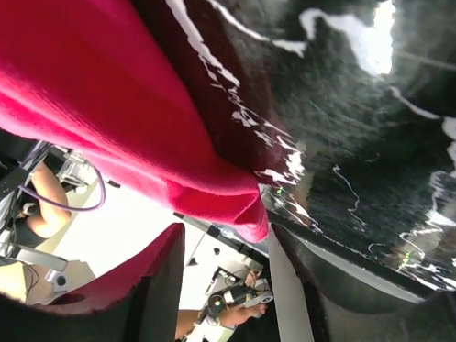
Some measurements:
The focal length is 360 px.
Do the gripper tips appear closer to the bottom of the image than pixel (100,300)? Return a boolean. False
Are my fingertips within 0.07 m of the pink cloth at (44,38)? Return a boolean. False
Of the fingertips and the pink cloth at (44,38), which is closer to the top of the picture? The pink cloth at (44,38)
